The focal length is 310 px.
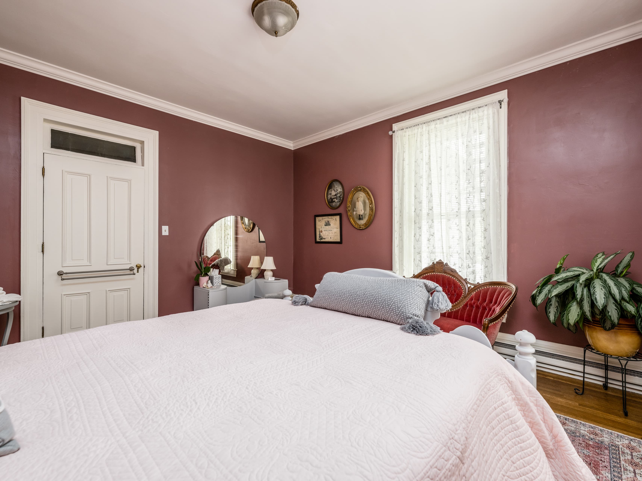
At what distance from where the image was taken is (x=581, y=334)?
8.30 feet

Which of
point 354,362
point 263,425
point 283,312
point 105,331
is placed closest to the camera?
point 263,425

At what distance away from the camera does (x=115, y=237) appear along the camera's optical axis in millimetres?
3288

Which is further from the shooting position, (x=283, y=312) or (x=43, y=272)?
(x=43, y=272)

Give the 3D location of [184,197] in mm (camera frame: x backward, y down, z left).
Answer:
(-3789, -519, 1639)

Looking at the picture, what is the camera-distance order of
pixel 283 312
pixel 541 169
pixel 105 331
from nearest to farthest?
pixel 105 331, pixel 283 312, pixel 541 169

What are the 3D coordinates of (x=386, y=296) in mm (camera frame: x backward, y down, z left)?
(-2004, 361, -427)

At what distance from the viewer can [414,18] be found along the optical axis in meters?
2.22

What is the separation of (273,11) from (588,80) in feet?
8.37

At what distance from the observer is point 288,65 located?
2.82 meters

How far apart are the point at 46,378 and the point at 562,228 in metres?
3.43

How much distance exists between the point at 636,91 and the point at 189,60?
358cm

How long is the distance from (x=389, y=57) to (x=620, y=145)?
1.95 metres

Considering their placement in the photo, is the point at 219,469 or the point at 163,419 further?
the point at 163,419

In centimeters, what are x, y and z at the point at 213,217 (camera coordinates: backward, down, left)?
(-407, -30, 138)

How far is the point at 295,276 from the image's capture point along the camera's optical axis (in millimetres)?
4976

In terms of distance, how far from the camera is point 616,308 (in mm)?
1989

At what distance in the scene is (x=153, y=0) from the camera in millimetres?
2063

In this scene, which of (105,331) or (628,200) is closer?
(105,331)

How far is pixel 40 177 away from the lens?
2864 millimetres

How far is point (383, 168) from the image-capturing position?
387 centimetres

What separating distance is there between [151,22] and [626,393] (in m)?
4.42

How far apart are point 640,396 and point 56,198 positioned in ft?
16.7
